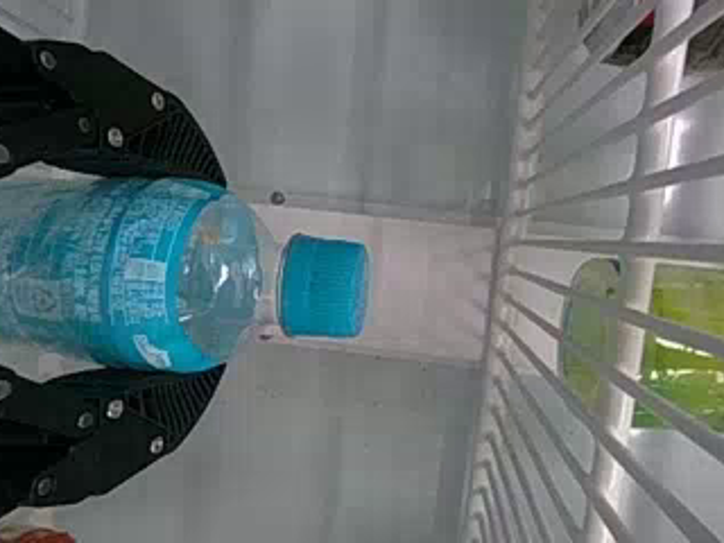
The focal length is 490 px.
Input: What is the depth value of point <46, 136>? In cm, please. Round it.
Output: About 11 centimetres
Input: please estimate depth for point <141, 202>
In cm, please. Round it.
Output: About 14 centimetres
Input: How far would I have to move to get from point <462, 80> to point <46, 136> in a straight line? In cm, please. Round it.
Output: About 25 centimetres
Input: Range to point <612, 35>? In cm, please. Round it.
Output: About 16 centimetres
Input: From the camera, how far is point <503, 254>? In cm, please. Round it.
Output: About 29 centimetres
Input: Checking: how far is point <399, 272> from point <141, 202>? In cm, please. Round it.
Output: About 19 centimetres
